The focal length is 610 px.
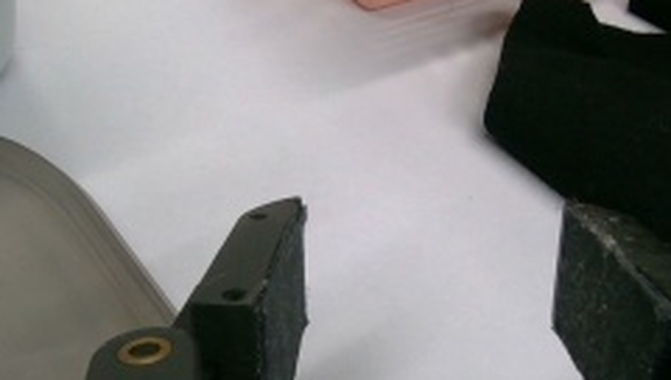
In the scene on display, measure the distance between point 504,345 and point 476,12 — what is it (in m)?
0.159

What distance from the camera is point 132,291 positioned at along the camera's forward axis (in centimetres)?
13.6

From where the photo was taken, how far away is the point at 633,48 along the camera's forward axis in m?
0.273

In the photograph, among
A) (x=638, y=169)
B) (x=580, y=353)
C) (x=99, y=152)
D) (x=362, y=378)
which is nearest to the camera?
(x=580, y=353)

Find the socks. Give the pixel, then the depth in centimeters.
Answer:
(630, 129), 18.8 centimeters

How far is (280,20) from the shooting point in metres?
0.221

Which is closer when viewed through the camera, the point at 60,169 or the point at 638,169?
the point at 60,169

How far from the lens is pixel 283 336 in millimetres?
87

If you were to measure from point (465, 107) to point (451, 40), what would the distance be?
40 millimetres

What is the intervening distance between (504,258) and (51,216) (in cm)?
11.9

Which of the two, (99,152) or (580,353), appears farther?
(99,152)

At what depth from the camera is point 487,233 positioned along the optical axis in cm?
17.9

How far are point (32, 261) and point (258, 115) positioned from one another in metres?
0.077

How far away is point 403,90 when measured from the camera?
0.213 m

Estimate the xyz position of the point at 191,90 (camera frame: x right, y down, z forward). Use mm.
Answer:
(-42, -29, 186)

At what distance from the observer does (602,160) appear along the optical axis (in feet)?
0.615

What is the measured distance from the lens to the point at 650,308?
70 millimetres

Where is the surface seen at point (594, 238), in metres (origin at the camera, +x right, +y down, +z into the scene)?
(0.039, 0.007, 0.089)
